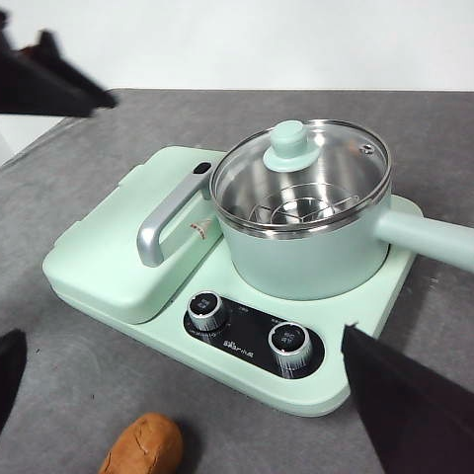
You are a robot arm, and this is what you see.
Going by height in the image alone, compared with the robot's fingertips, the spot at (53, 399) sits lower.
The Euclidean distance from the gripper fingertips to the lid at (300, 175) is 30.0 centimetres.
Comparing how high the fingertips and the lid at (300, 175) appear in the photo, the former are lower.
